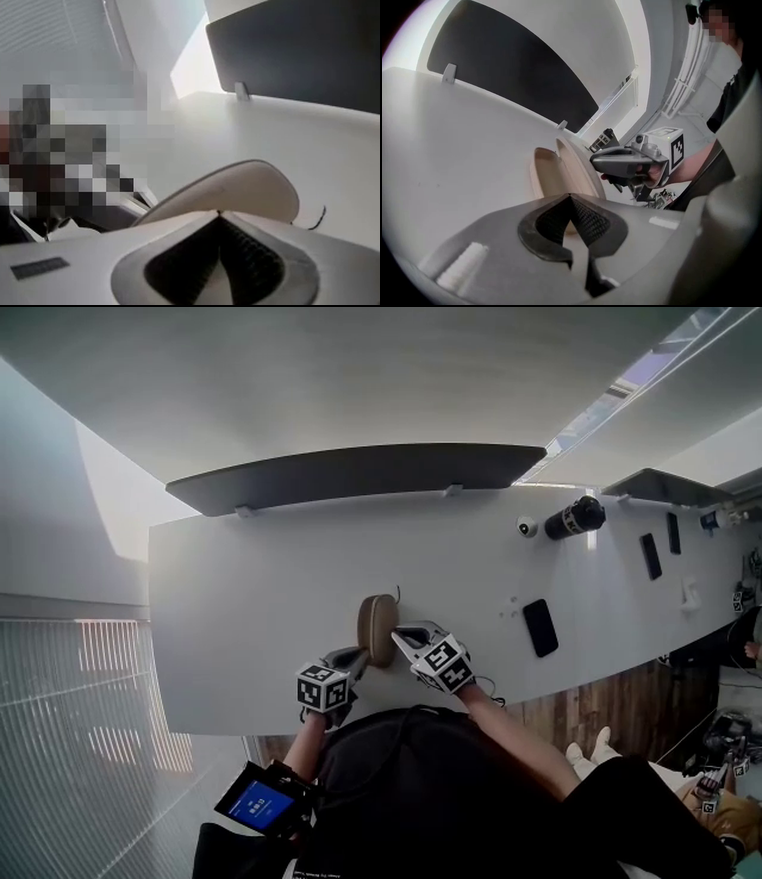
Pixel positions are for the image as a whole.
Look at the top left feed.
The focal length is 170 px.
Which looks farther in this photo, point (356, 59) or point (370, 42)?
point (356, 59)

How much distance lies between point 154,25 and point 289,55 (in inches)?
24.11

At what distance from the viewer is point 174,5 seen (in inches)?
24.41

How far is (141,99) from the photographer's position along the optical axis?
74.3 cm

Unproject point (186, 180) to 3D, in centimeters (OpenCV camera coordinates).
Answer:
(-0.6, 4.7, 30.3)

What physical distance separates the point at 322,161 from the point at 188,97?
0.65 m

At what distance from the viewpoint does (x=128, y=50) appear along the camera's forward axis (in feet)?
2.09

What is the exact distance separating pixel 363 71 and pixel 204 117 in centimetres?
41.1

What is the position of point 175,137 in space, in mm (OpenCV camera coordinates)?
(-40, -39, 459)

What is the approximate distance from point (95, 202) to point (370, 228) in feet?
0.89

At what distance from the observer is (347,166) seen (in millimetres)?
184

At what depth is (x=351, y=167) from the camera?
7.04 inches

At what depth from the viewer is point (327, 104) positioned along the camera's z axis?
27.9 cm

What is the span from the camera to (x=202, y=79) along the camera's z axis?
2.682 ft

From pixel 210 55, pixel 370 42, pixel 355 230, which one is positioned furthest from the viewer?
pixel 210 55

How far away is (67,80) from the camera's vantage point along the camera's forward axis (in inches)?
23.67

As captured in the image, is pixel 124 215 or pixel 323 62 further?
pixel 323 62

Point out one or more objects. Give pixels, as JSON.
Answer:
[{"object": "lid", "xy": [239, 180]}]
